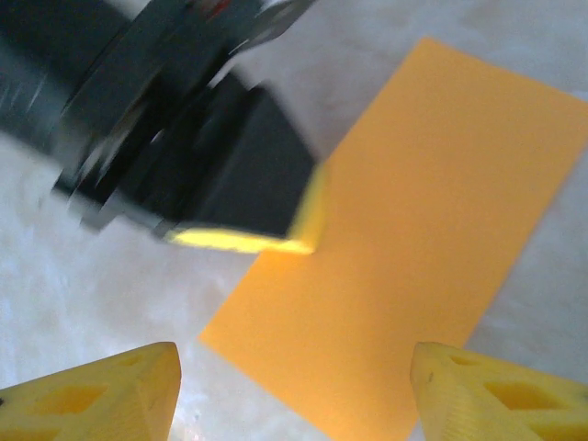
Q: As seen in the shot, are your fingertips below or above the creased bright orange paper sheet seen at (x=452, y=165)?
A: below
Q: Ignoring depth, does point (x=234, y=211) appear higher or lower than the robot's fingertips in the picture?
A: higher
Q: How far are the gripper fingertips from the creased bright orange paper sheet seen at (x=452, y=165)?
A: roughly 0.138 metres
